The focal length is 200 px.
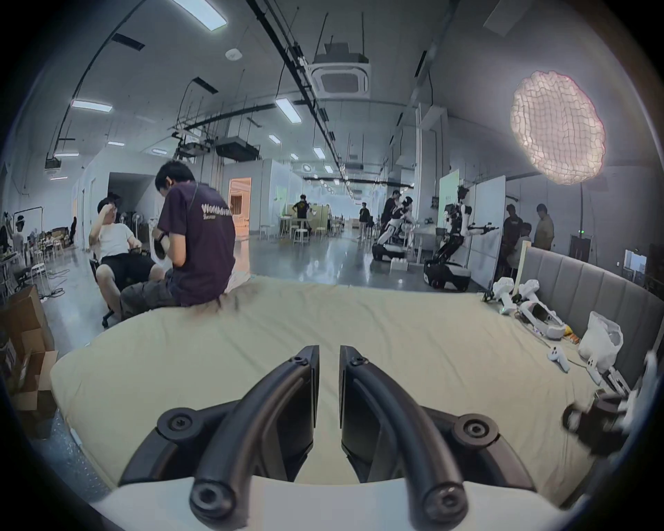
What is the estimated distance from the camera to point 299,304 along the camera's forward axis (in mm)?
794

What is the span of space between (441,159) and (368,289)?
610.1cm

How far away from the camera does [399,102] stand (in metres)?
4.450

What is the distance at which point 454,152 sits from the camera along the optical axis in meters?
5.297

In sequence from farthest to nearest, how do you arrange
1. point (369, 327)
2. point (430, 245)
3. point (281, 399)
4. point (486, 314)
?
point (430, 245) > point (486, 314) > point (369, 327) > point (281, 399)

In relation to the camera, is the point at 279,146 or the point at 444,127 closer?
the point at 444,127

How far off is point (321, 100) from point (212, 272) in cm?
684.7

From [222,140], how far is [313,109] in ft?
11.056

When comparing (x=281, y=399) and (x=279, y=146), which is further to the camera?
(x=279, y=146)

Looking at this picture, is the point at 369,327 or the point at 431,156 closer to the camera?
the point at 369,327

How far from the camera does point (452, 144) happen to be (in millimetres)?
5188

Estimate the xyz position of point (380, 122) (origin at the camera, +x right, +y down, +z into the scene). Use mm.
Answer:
(1733, -5128, 5663)

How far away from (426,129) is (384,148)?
3.102 metres

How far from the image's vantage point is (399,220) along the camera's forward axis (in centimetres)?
392.7

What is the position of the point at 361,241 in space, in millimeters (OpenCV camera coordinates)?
(949, -786, 6233)

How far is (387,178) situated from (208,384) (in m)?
7.794

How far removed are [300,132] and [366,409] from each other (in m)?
7.803

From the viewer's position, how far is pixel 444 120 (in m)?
4.504

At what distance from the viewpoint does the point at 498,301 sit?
0.879 metres

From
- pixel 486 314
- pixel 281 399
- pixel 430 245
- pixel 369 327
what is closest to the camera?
pixel 281 399

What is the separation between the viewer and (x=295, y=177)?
7075mm

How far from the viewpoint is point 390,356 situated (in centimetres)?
49.3

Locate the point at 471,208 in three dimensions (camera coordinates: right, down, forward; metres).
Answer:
(1.857, -0.771, 2.130)
